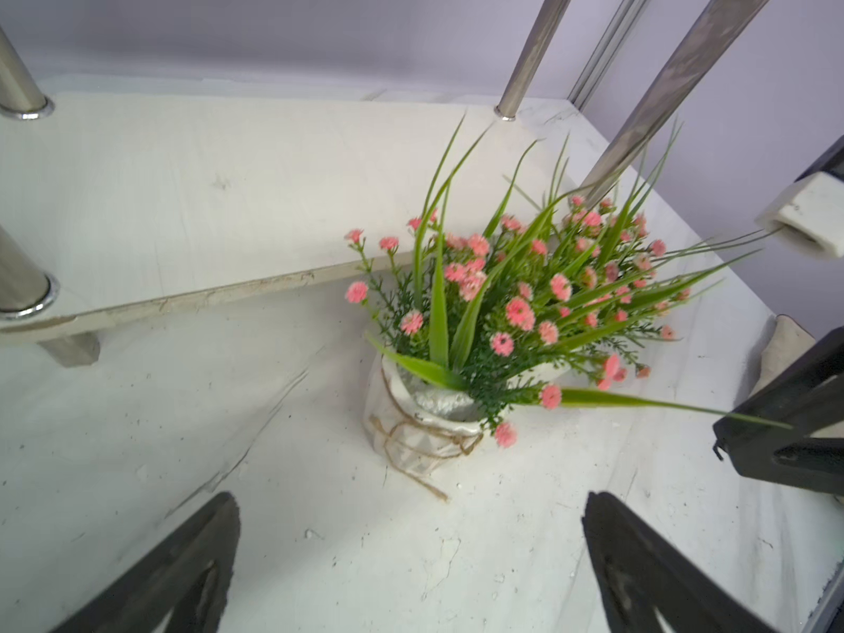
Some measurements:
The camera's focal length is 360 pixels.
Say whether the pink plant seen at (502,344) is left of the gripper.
no

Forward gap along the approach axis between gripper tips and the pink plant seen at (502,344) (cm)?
~6.9 cm

